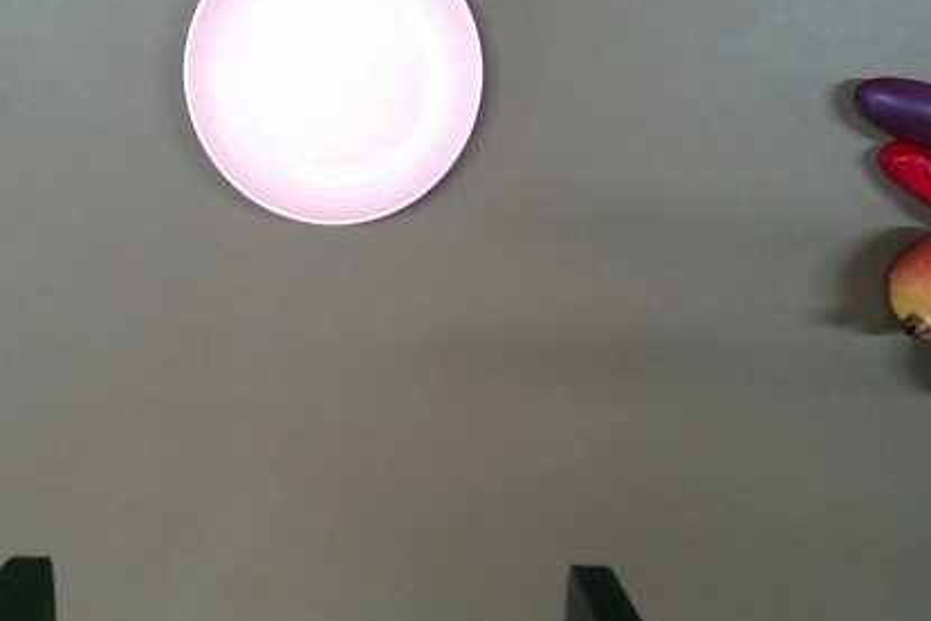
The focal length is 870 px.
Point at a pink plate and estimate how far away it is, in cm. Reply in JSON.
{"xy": [330, 52], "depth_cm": 59.3}
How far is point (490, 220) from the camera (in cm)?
62.5
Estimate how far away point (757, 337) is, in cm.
64.6
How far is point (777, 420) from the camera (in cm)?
66.2
